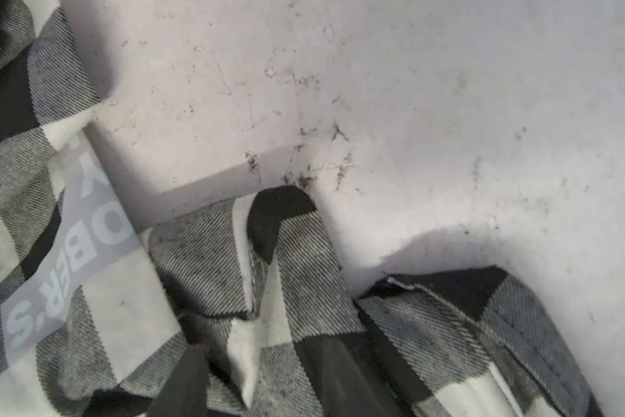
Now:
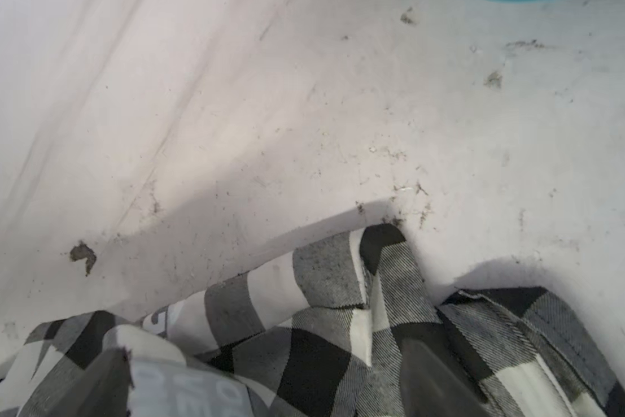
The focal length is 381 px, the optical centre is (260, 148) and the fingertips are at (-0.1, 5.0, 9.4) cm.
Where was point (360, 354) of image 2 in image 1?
[241, 382]
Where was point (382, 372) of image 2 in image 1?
[281, 402]
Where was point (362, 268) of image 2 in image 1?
[249, 255]
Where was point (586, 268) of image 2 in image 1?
[555, 236]
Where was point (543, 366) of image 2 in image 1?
[496, 378]
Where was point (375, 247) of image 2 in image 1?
[271, 220]
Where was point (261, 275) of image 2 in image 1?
[104, 269]
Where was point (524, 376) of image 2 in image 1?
[472, 392]
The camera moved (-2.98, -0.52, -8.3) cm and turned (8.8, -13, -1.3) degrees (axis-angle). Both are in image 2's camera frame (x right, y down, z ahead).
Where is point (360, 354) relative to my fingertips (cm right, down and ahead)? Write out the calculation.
In image 1: (241, 382)
Lens distortion: small
Corrected for the turn = (241, 382) rotated by (-8.8, 13, 1.3) degrees = (324, 476)
Parallax in y = 476 - 354 = 122 px
Pixels from centre = 476 - 148 = 328 px
Depth = (focal length × move down - pixels from centre × move ahead) / parallax = (381 × (-0.52) - 328 × (-8.3)) / 122 = (-198.12 - (-2722.4)) / 122 = 2524.28 / 122 = 20.7 cm
Right of the camera ≈ 5.5 cm
Down from the camera ≈ 10.5 cm
Offset = (right, down, depth) - fingertips = (5.5, 10.5, 20.7) - (-0.1, 5.0, 9.4) = (5.6, 5.5, 11.3) cm
If I closed now, would that point be between the fingertips? no
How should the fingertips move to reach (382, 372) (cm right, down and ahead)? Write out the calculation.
In image 1: (281, 402)
Lens distortion: small
Corrected for the turn = (281, 402) rotated by (-8.8, 13, 1.3) degrees = (372, 512)
Parallax in y = 512 - 372 = 140 px
Pixels from centre = 512 - 148 = 364 px
Depth = (focal length × move down - pixels from centre × move ahead) / parallax = (381 × (-0.52) - 364 × (-8.3)) / 140 = (-198.12 - (-3021.2)) / 140 = 2823.08 / 140 = 20.2 cm
Right of the camera ≈ 6.4 cm
Down from the camera ≈ 11.2 cm
Offset = (right, down, depth) - fingertips = (6.4, 11.2, 20.2) - (-0.1, 5.0, 9.4) = (6.5, 6.2, 10.8) cm
If I closed now, would that point be between the fingertips? no
